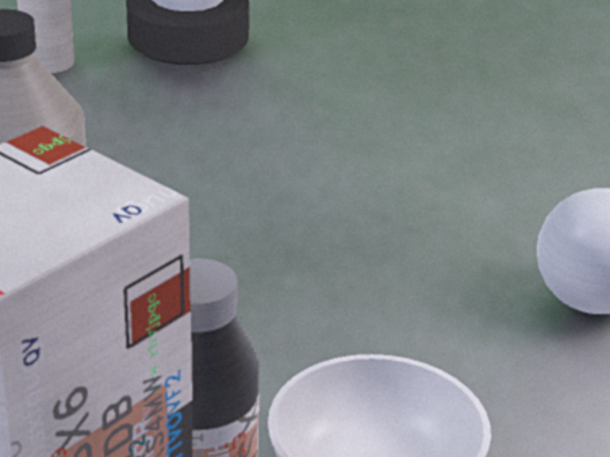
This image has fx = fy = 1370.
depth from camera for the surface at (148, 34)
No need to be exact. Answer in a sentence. The distance from the camera to the surface at (148, 34) is 97 cm.
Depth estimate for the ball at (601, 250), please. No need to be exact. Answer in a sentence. The ball at (601, 250) appears at a camera distance of 70 cm.
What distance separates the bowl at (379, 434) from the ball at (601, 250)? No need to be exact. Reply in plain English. Straight-line distance, the bowl at (379, 434) to the ball at (601, 250): 15 cm.
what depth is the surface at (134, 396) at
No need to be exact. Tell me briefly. The depth of the surface at (134, 396) is 48 cm.
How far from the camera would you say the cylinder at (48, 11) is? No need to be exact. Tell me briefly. The depth of the cylinder at (48, 11) is 93 cm.
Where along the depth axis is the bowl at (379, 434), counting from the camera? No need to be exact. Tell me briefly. The bowl at (379, 434) sits 64 cm from the camera.
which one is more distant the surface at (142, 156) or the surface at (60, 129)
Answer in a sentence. Given the surface at (142, 156) and the surface at (60, 129), the farther one from the lens is the surface at (142, 156).
